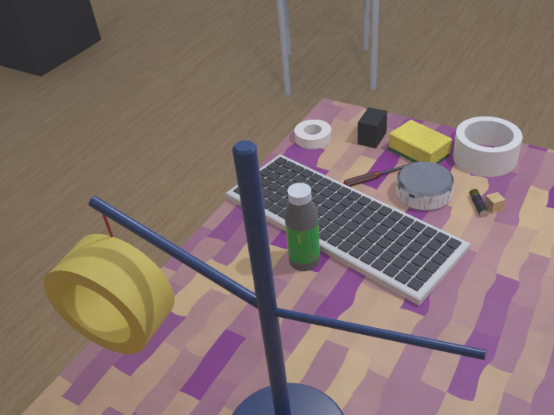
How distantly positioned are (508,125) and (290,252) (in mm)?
434

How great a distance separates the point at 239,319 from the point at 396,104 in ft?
6.40

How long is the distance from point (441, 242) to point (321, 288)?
0.592ft

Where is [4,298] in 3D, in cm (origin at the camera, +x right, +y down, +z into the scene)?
(-85.3, 28.4, 190.1)

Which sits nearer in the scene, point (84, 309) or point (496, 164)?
point (84, 309)

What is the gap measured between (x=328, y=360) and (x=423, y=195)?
0.30 m

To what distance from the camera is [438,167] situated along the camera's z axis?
93.1 cm

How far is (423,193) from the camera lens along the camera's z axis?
0.89 metres

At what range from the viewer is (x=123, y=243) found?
0.53 meters

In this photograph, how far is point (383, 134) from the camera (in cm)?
105.7

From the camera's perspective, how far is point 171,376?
0.73 meters

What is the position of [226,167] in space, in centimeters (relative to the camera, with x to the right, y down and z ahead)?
(-19.2, -15.4, 232.4)

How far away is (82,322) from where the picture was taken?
1.875 ft

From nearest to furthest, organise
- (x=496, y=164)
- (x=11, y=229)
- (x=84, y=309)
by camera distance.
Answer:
(x=84, y=309), (x=496, y=164), (x=11, y=229)

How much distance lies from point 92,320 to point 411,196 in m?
0.51

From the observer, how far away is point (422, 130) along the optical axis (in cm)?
100.8

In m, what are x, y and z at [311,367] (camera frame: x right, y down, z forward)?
(0.041, 0.191, 0.719)

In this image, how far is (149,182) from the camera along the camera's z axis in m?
2.29

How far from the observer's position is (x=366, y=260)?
2.690 feet

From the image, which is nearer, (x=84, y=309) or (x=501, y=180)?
(x=84, y=309)

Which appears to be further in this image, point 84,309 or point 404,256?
point 404,256

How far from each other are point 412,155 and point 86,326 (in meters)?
0.62

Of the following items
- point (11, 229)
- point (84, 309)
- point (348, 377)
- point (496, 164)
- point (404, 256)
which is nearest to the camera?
point (84, 309)
